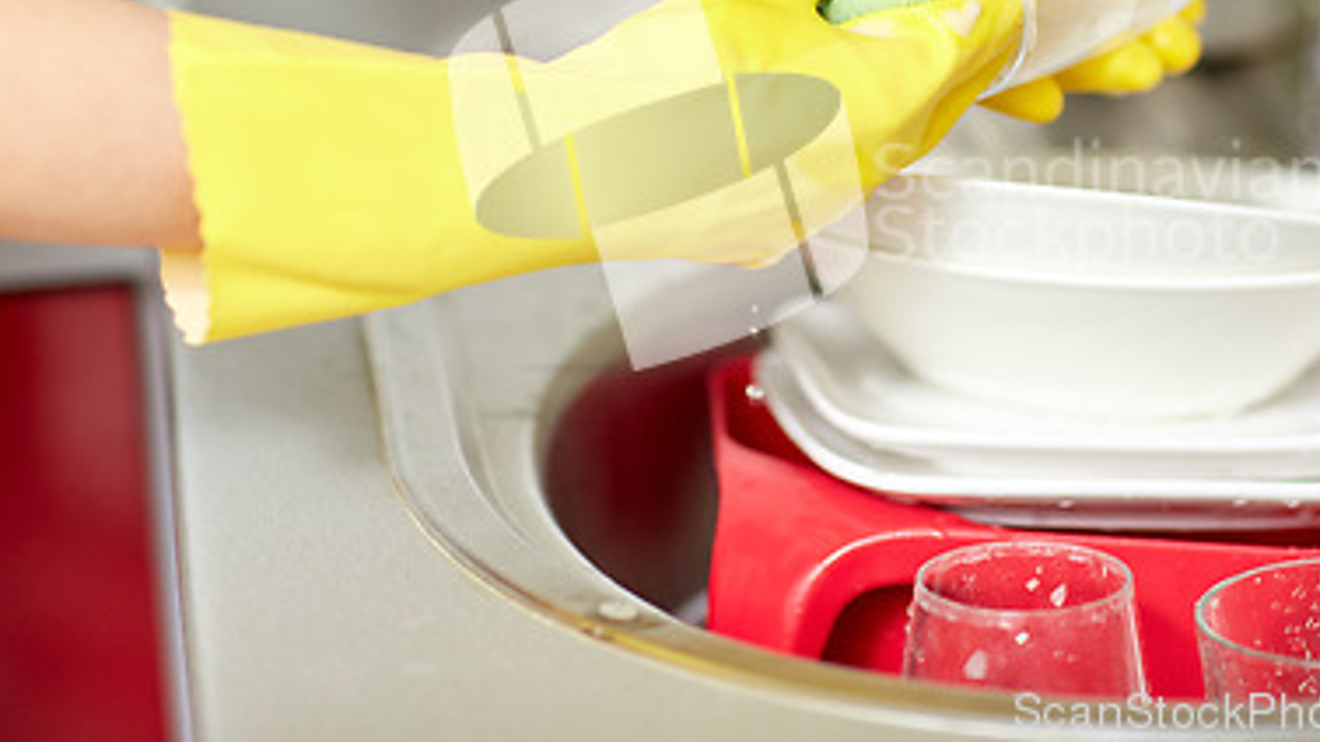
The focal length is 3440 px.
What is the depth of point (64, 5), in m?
0.94
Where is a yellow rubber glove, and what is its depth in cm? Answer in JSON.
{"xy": [572, 124], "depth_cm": 92.8}
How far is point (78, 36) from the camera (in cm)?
93.1
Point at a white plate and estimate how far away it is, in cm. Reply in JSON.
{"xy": [1080, 481], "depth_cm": 103.1}
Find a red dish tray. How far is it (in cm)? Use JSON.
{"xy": [877, 547], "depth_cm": 102.9}
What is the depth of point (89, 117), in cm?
92.9
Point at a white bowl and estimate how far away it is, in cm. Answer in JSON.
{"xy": [1111, 295], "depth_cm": 104.6}
